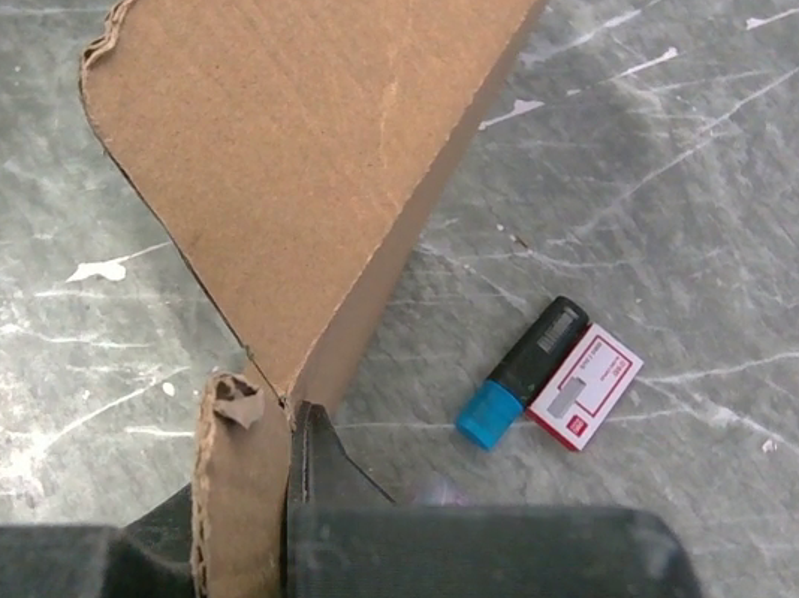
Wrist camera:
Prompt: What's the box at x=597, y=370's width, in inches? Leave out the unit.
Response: 1.5

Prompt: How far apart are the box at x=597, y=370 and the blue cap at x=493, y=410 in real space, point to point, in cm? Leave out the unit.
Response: 6.8

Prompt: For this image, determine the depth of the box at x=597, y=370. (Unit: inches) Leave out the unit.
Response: 14.9

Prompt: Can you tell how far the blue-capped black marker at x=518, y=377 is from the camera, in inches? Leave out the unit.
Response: 14.7

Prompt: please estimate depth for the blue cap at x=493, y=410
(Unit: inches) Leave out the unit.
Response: 14.5

